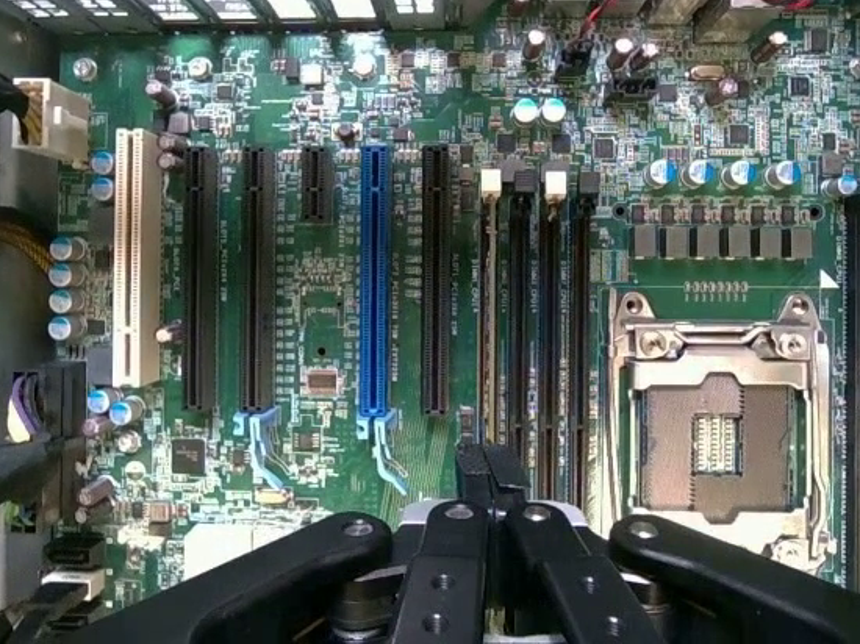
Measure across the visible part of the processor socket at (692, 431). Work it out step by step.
Real span ≈ 7.4 cm
Opposite edges: (611, 431), (828, 433)
Span in the image = √((828 - 611)² + (433 - 431)²) = 217 px
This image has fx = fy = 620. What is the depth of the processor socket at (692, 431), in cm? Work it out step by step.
Depth = focal length × real span / span in the image = 620 × 7.4 / 217 = 21.1 cm
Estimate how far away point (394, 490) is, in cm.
21.4
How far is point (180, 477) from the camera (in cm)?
21.7
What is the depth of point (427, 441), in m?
0.21
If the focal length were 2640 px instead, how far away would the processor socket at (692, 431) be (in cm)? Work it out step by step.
Depth = focal length × real span / span in the image = 2640 × 7.4 / 217 = 90.0 cm
